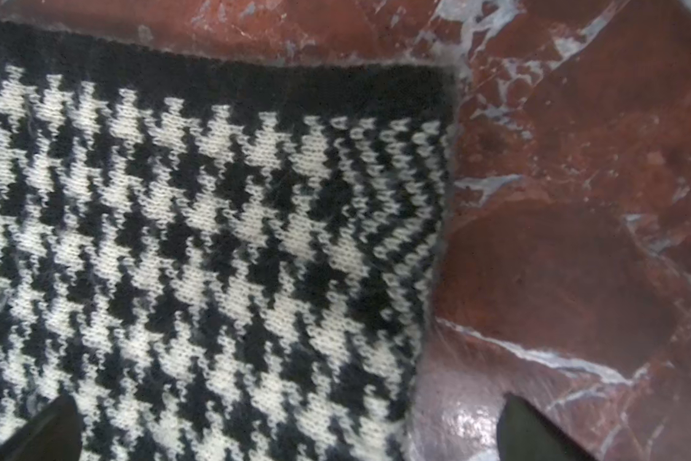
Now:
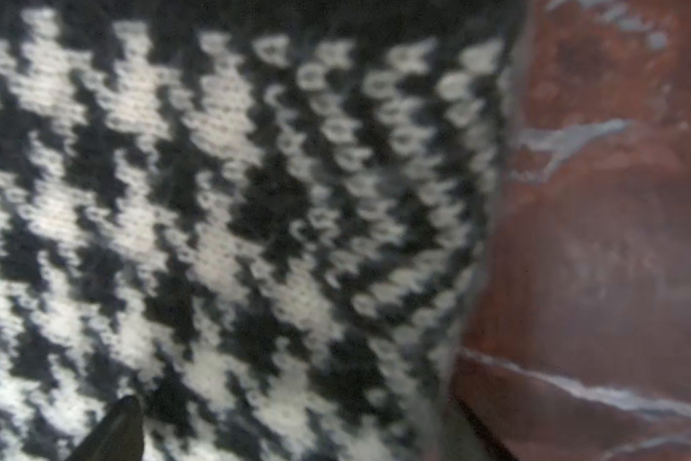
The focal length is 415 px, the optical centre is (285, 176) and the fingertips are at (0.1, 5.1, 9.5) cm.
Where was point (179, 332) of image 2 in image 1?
[268, 288]
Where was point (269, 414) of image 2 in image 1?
[320, 340]
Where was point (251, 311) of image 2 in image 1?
[316, 263]
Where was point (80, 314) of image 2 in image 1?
[204, 279]
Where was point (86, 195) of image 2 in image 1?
[225, 202]
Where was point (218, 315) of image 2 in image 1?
[294, 271]
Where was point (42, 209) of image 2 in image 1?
[196, 210]
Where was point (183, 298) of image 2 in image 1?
[274, 262]
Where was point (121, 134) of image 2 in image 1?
[253, 167]
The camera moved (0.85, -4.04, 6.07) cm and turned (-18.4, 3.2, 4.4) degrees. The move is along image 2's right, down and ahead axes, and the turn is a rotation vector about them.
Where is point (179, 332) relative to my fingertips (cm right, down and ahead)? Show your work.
Same point in image 1: (268, 288)
Lens distortion: small
With the camera's turn undone = (268, 288) rotated by (18.4, -3.2, -4.4) degrees = (249, 154)
Disparity in y = 154 − 332 = -178 px
Pixels from centre = 154 − 176 = -22 px
Depth = (focal length × move down − pixels from centre × move ahead) / disparity = (415 × (-4.04) − (-22) × 6.07) / (-178) = (-1676.6 − (-133.54)) / (-178) = -1543.06 / (-178) = 8.7 cm
Right of the camera ≈ -2.2 cm
Down from the camera ≈ 3.1 cm
From the fingertips = (right, down, depth) − fingertips = (-2.2, 3.1, 8.7) − (0.1, 5.1, 9.5) = (-2.3, -2.0, -0.8) cm
Is that point where the fingertips would close? no
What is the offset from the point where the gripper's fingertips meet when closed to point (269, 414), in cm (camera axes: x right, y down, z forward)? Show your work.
Same point in image 1: (320, 340)
Lens distortion: small
With the camera's turn undone = (320, 340) rotated by (18.4, -3.2, -4.4) degrees = (302, 197)
Disparity in y = 197 − 414 = -217 px
Pixels from centre = 197 − 176 = 21 px
Depth = (focal length × move down − pixels from centre × move ahead) / disparity = (415 × (-4.04) − 21 × 6.07) / (-217) = (-1676.6 − 127.47) / (-217) = -1804.07 / (-217) = 8.3 cm
Right of the camera ≈ -0.3 cm
Down from the camera ≈ 4.5 cm
From the fingertips = (right, down, depth) − fingertips = (-0.3, 4.5, 8.3) − (0.1, 5.1, 9.5) = (-0.4, -0.6, -1.2) cm
Is that point where the fingertips would close? maybe
